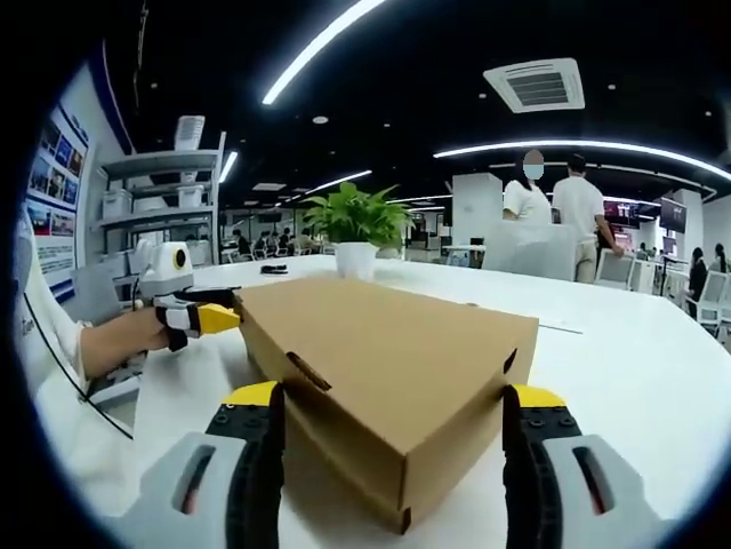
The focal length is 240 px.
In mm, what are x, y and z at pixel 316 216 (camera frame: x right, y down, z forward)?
(-242, -224, 825)

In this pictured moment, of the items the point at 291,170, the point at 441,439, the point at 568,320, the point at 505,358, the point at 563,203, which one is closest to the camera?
the point at 441,439

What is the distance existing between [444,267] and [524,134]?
10.346 feet

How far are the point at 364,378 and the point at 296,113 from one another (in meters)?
3.623

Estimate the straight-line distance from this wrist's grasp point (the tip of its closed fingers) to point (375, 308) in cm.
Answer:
7.8

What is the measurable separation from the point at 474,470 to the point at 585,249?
87.50 inches

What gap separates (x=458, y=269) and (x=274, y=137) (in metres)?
3.807

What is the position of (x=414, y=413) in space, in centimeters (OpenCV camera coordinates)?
(1.0, 4.6, 7.3)

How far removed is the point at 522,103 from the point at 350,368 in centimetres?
301.8

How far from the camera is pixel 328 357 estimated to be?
0.114m

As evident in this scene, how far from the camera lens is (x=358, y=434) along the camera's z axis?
71mm

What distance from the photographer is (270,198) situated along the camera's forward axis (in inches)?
205.72

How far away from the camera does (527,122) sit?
233.5cm

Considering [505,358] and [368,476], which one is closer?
[368,476]

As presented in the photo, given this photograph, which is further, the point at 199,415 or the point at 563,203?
the point at 563,203

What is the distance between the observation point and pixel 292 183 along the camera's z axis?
203.95 inches

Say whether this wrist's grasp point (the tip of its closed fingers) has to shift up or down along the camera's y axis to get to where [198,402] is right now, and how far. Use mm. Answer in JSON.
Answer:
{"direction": "down", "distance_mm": 72}

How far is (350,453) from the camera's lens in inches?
3.05

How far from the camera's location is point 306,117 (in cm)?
272.0

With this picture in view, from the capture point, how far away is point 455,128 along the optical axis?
9.793ft

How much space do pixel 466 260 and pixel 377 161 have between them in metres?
2.707

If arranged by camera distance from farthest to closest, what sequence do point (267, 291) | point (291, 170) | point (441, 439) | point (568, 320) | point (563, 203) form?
point (291, 170) → point (563, 203) → point (568, 320) → point (267, 291) → point (441, 439)

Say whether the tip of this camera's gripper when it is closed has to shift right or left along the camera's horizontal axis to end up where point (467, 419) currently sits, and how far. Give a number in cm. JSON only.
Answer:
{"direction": "right", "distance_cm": 2.2}

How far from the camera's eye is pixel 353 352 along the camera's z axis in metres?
0.119

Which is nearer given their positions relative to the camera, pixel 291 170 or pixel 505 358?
pixel 505 358

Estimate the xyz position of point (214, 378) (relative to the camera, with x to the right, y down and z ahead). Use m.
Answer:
(-0.203, 0.119, 0.216)

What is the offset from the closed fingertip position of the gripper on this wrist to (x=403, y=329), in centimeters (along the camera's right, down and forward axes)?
(0.1, -2.3, 2.1)
